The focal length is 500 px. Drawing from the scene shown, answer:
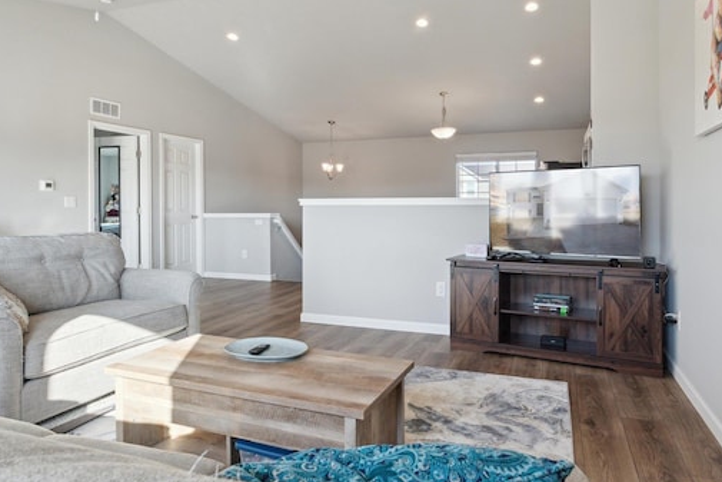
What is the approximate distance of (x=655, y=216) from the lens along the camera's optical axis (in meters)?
3.53

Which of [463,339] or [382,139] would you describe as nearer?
[463,339]

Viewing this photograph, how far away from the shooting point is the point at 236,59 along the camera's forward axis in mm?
7163

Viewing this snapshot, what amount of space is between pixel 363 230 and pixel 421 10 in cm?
284

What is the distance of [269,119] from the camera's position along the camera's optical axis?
950 centimetres

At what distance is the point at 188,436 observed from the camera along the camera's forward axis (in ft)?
7.02

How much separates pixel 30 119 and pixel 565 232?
554 cm

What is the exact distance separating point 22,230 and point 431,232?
4.38 m

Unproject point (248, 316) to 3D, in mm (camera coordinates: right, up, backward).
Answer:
(-1097, -738, -4913)

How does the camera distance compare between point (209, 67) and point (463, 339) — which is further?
point (209, 67)

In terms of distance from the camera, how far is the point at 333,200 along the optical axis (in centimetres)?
463

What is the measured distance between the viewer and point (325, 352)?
6.90 ft

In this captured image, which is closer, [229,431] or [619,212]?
[229,431]

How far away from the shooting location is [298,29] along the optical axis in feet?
20.5

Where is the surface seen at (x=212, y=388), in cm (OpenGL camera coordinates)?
(-50, -50, -172)

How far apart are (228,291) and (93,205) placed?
1.89m

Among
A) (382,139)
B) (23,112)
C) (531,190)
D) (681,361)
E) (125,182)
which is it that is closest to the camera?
(681,361)

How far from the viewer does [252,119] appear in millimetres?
9077

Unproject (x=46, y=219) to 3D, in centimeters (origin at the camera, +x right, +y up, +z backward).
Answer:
(-348, 24, -567)

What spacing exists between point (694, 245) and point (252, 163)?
7675 millimetres

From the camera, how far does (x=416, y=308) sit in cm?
432

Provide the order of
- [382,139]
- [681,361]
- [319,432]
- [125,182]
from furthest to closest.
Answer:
[382,139] → [125,182] → [681,361] → [319,432]

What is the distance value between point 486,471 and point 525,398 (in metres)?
2.37
